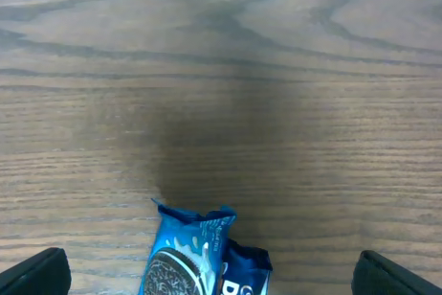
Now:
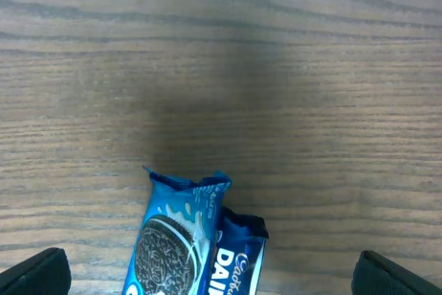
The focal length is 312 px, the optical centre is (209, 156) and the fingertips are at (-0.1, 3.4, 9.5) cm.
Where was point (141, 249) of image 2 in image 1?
[149, 281]
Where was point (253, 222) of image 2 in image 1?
[257, 255]
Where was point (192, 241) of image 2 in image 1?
[199, 274]
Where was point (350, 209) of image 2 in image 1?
[352, 241]
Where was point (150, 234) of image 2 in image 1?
[158, 266]
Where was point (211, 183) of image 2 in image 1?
[218, 217]
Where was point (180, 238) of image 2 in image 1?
[187, 271]
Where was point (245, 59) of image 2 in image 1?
[249, 95]
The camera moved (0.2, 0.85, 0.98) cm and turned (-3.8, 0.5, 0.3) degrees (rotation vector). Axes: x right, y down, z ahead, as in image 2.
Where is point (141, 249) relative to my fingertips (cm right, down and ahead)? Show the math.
In image 1: (149, 281)
Lens distortion: small
With the camera's turn undone = (149, 281) rotated by (3.8, -0.5, -0.3) degrees = (148, 258)
Disparity in y = 258 - 249 = 9 px, too small to triangulate
Depth ≈ 17.3 cm
Right of the camera = (x - centre x) × depth / focal length = (141 - 209) × 17.3 / 312 = -3.8 cm
Down from the camera = (y - centre y) × depth / focal length = (249 - 156) × 17.3 / 312 = 5.2 cm
From the fingertips = (right, down, depth) - fingertips = (-3.8, 5.2, 17.3) - (-0.1, 3.4, 9.5) = (-3.7, 1.8, 7.8) cm
Would the fingertips close on that exact spot? no
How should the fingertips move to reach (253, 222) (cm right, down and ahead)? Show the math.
In image 1: (257, 255)
Lens distortion: small
With the camera's turn undone = (257, 255) rotated by (3.8, -0.5, -0.3) degrees = (254, 232)
Disparity in y = 232 - 222 = 10 px
Pixels from centre = 232 - 156 = 76 px
Depth = (focal length × move down - pixels from centre × move ahead) / disparity = (312 × 0.85 - 76 × 0.98) / 10 = (265.2 - 74.48) / 10 = 190.72 / 10 = 19.1 cm
Right of the camera = (x - centre x) × depth / focal length = (253 - 209) × 19.1 / 312 = 2.7 cm
Down from the camera = (y - centre y) × depth / focal length = (222 - 156) × 19.1 / 312 = 4.0 cm
From the fingertips = (right, down, depth) - fingertips = (2.7, 4.0, 19.1) - (-0.1, 3.4, 9.5) = (2.8, 0.6, 9.6) cm
Would the fingertips close on that exact spot? no
